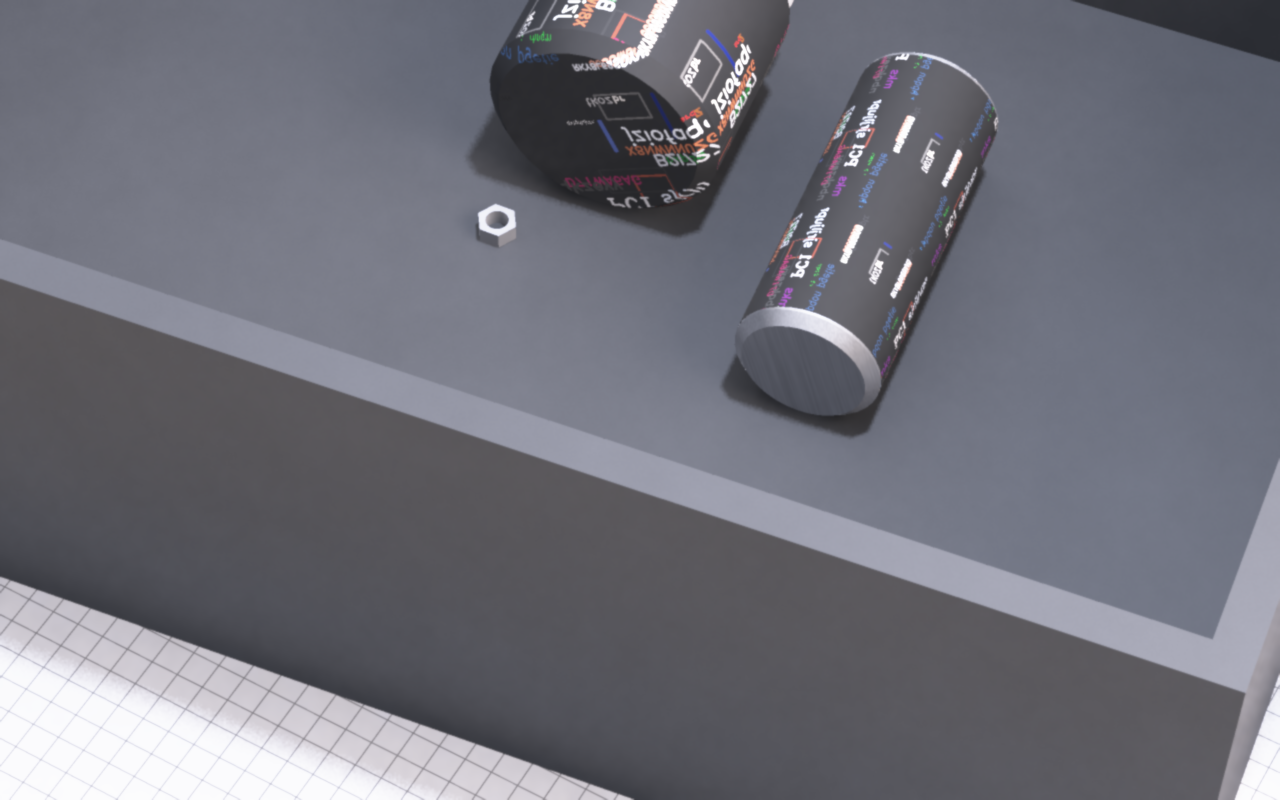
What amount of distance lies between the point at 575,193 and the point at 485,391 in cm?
9.5

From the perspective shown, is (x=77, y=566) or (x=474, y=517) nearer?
(x=474, y=517)

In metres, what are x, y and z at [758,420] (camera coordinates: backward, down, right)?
(-1.311, 0.007, 0.041)

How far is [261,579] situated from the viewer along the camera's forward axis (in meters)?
1.206

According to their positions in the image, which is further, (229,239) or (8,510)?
(229,239)

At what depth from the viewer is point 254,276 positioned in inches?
52.99

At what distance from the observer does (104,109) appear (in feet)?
4.568

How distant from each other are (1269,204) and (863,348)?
7.47 inches

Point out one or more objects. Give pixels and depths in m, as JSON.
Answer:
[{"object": "nut", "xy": [497, 217], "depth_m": 1.360}]

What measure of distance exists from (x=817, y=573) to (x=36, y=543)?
296mm

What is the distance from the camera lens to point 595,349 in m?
1.328

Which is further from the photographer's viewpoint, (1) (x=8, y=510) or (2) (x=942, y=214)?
(2) (x=942, y=214)

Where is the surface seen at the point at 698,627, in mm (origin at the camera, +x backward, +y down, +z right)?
(-1129, 68, 17)

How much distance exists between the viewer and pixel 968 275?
1351mm

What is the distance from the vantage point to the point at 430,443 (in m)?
1.109

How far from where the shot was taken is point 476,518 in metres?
1.130

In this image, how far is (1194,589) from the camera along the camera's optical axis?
50.02 inches

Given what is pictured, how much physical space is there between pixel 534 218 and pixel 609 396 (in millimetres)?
85
